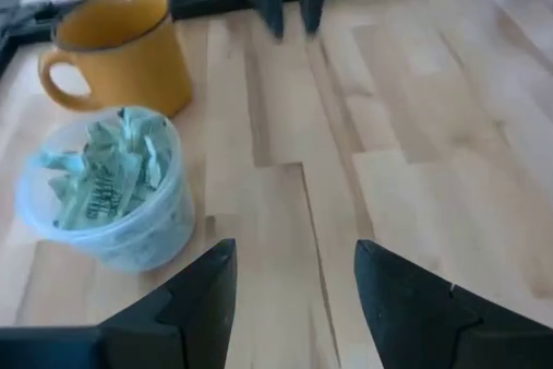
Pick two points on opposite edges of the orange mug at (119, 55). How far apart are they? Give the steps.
Physical size ≈ 12.6 cm
Endpoints: (43, 55), (181, 55)
Size in pixels = 181 − 43 = 138 px
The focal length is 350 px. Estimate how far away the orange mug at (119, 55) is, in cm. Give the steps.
Distance from the camera = focal length × physical size ÷ size in pixels = 350 × 12.6 ÷ 138 = 32.0 cm
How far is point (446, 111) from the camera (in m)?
0.328
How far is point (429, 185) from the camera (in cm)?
28.5
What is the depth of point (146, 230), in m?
0.215
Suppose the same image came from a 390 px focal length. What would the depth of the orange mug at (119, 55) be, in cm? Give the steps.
Distance from the camera = focal length × physical size ÷ size in pixels = 390 × 12.6 ÷ 138 = 35.6 cm
